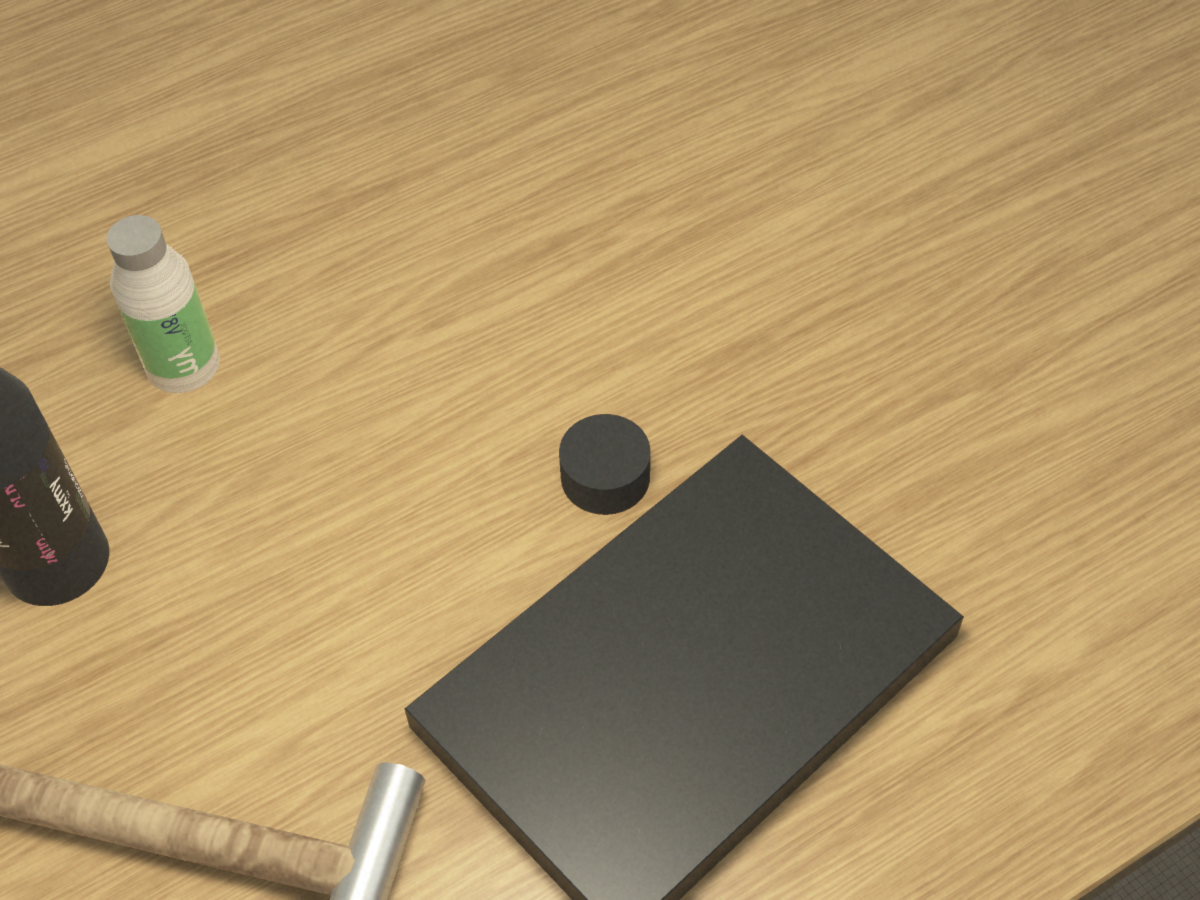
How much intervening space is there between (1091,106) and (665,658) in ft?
1.73

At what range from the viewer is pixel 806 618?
0.85 meters

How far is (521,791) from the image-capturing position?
79.9cm

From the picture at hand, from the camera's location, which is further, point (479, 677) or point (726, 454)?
point (726, 454)

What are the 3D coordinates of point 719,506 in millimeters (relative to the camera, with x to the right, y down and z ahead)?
(66, 31, 892)

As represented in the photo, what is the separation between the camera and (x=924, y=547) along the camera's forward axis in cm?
90.4

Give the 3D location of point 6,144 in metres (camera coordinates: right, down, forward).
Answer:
(-0.406, -0.209, 1.098)

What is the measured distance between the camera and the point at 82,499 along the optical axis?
0.87 metres

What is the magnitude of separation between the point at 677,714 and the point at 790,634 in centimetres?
7.6

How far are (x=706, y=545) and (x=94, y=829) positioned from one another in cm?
34.7

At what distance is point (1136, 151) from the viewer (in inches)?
42.28

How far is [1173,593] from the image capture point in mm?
884

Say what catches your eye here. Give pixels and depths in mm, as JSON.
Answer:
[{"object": "box", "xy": [682, 680], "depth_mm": 832}, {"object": "cap", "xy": [605, 464], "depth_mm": 907}]

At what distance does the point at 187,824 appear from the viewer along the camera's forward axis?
0.79 meters

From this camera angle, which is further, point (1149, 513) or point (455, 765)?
point (1149, 513)

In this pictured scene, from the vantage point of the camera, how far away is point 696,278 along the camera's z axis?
101.8cm

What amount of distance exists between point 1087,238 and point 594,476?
1.224 feet

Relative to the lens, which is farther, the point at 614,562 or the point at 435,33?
the point at 435,33
